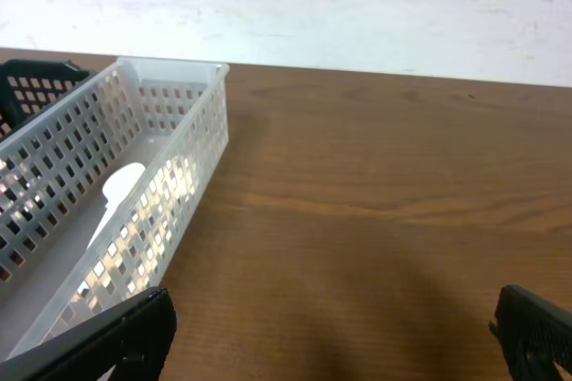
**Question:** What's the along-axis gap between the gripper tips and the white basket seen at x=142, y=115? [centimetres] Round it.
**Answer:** 32

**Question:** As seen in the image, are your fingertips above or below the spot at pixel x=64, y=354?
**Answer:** above

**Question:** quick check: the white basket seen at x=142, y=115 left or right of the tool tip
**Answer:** left

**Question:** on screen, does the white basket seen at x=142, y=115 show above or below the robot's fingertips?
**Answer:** above

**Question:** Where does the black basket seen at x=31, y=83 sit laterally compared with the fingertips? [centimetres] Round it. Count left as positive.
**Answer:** +31

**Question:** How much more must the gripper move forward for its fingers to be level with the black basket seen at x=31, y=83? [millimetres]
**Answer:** 294

